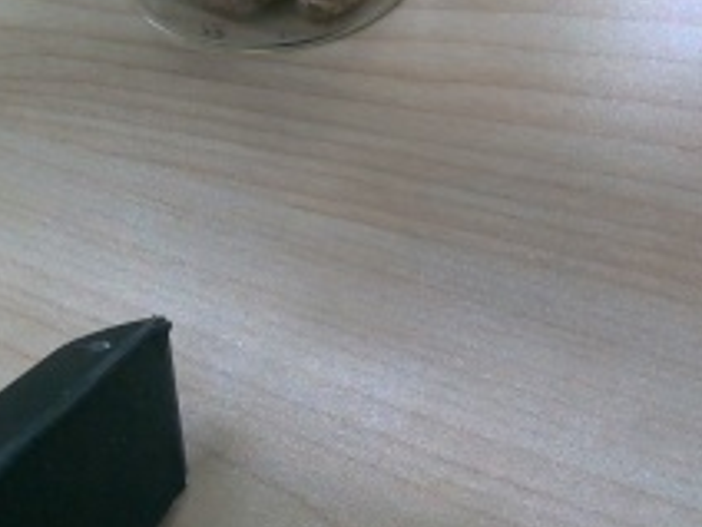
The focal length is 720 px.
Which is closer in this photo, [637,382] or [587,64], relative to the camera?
[637,382]

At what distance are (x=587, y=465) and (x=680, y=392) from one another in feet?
0.059

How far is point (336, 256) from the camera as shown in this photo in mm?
115

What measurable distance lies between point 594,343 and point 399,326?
29mm

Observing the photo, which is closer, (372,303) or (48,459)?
(48,459)

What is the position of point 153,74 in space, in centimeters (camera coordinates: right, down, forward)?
(-3.5, -3.4, 13.9)

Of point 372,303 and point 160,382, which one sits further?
point 372,303

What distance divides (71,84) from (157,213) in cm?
3.5

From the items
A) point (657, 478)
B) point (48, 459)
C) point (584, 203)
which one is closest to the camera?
point (48, 459)

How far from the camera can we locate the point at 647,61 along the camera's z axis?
0.426 feet

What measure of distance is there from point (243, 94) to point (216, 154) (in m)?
0.014

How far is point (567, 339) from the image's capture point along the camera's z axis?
10.3 centimetres

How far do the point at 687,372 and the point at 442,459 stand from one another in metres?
0.038

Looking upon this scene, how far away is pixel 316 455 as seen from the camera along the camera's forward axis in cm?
9.9

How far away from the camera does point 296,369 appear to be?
0.106 m

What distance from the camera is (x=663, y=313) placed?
104 millimetres

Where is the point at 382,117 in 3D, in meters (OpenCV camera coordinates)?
(0.006, -0.026, 0.129)

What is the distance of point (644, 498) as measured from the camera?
9.0 centimetres

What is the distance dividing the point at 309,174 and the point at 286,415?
1.66 inches

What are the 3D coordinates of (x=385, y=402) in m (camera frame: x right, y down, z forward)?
(0.005, 0.020, 0.102)

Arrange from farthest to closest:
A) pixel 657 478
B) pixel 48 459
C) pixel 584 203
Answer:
pixel 584 203
pixel 657 478
pixel 48 459

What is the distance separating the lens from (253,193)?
0.404 ft

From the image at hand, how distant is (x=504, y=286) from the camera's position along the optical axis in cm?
10.9
